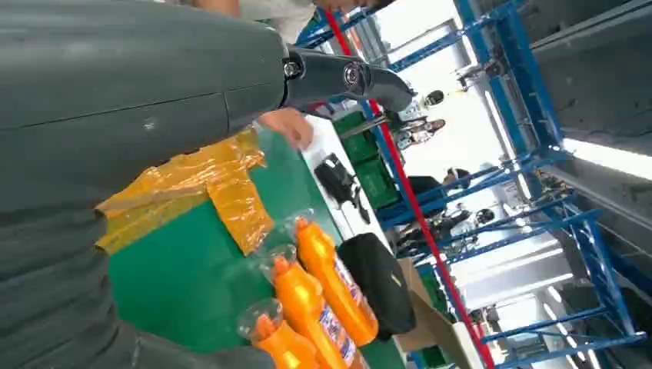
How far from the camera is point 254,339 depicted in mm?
409

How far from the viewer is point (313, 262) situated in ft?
2.05
